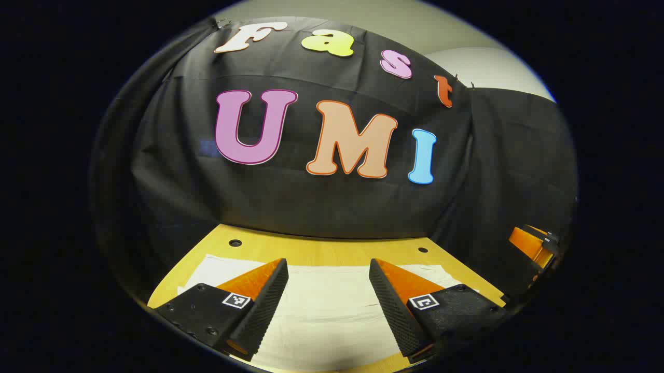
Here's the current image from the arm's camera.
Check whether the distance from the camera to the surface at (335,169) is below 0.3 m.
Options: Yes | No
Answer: No
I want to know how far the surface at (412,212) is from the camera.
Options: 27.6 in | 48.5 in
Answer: 27.6 in
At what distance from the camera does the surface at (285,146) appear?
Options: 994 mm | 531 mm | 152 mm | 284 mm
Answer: 531 mm
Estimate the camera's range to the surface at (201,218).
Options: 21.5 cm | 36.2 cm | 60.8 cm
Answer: 60.8 cm
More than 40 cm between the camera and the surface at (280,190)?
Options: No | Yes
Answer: Yes
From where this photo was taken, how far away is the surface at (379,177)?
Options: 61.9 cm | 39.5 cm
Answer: 61.9 cm
